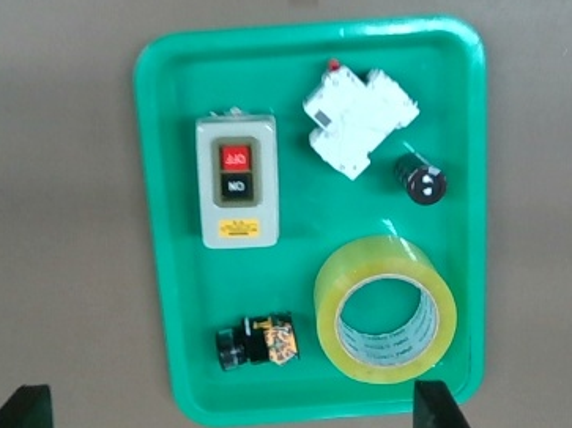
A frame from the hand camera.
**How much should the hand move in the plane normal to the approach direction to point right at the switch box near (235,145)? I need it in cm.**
Left by 1.8 cm, then up by 5.1 cm.

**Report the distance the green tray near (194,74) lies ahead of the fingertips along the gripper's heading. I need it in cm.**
32.3 cm.

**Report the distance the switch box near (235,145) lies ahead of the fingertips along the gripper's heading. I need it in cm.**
28.2 cm.

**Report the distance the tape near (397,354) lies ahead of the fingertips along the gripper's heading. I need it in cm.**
32.7 cm.

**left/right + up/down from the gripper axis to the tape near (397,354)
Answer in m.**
Right by 0.111 m, then down by 0.124 m.

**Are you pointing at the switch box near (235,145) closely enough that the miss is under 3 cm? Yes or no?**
No.

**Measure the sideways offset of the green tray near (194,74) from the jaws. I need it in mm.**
Left by 52 mm.

